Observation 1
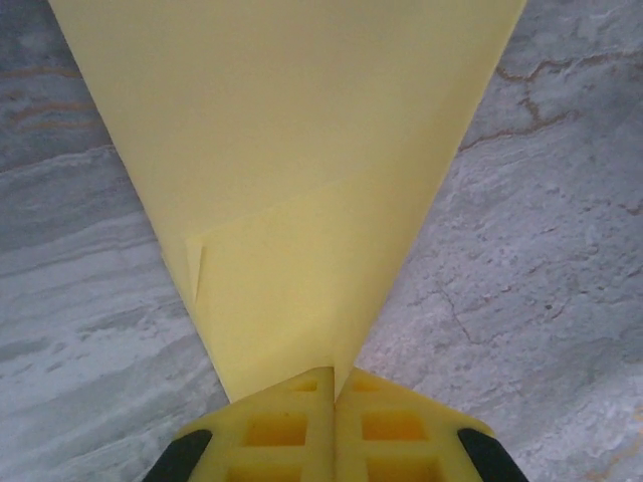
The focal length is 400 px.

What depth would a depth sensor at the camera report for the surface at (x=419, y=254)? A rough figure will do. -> 109 mm
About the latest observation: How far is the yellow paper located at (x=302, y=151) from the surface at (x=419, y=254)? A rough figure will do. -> 42 mm
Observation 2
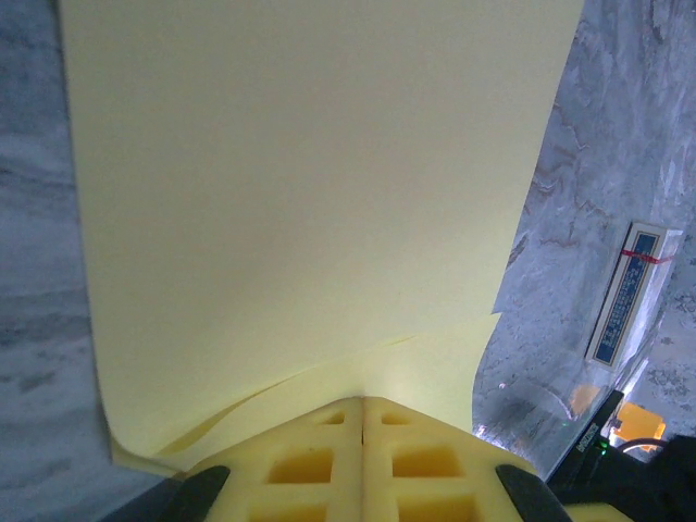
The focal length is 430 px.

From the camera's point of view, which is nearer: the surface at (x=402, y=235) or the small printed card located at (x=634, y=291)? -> The surface at (x=402, y=235)
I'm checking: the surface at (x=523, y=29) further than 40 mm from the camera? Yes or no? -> Yes
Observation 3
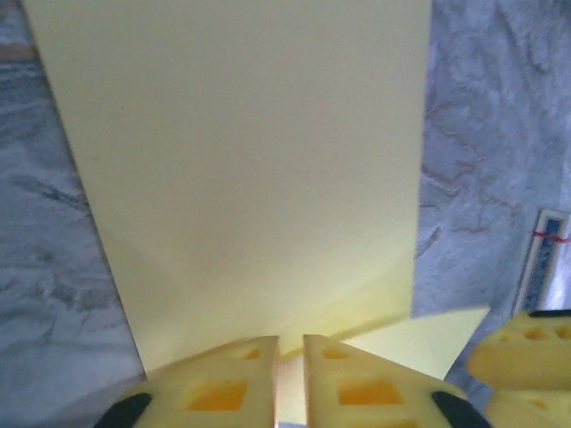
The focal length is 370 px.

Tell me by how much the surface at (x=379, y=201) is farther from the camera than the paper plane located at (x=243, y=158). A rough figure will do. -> 39 mm
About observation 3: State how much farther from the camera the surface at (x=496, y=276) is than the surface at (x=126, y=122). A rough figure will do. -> 162 mm
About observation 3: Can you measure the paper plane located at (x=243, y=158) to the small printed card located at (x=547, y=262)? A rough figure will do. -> 260 mm
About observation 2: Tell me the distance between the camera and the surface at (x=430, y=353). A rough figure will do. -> 110 mm
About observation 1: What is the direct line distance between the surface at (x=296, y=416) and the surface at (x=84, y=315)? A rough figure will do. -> 52 mm
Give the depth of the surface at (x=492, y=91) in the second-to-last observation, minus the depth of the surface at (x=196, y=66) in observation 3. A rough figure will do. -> 22 mm
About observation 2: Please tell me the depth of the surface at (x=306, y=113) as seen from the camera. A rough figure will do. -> 60 mm
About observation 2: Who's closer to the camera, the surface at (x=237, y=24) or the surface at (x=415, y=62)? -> The surface at (x=237, y=24)
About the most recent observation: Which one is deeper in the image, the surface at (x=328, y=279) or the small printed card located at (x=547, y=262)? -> The small printed card located at (x=547, y=262)
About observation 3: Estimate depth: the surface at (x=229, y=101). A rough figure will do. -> 78 mm
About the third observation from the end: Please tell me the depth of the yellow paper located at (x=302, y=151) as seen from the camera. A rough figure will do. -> 97 mm
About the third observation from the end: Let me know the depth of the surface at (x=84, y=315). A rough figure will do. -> 86 mm
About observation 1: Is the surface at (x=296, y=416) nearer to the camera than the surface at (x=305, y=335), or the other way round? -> The surface at (x=296, y=416)
